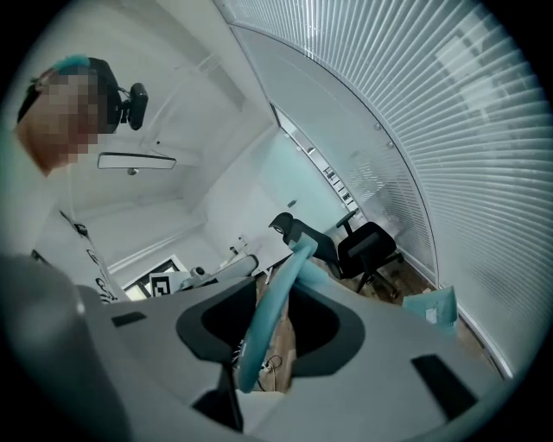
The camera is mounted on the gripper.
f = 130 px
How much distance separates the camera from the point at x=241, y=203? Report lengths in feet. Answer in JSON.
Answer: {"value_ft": 9.6}
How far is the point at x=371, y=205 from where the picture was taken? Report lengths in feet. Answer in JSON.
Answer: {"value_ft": 3.8}
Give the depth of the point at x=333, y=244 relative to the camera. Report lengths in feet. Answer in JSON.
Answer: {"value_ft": 4.2}
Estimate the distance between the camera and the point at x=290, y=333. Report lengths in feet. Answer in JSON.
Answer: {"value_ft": 3.9}
